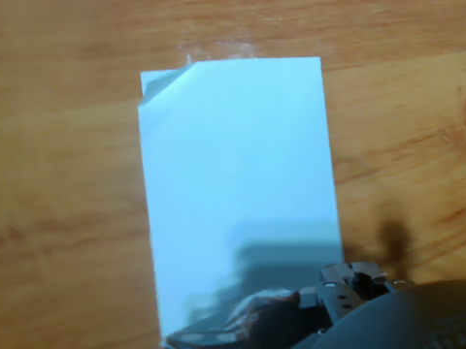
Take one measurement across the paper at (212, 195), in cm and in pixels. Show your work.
Physical size ≈ 15.1 cm
Endpoints: (148, 203), (332, 182)
Size in the image = √((332 − 148)² + (203 − 182)²) = 185 px
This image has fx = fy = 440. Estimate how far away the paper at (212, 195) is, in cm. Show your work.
Distance from the camera = focal length × physical size ÷ size in the image = 440 × 15.1 ÷ 185 = 35.9 cm
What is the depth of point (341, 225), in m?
0.367
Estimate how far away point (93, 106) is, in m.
0.352
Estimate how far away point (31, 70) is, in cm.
34.8
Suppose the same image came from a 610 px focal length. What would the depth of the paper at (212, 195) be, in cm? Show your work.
Distance from the camera = focal length × physical size ÷ size in the image = 610 × 15.1 ÷ 185 = 49.8 cm
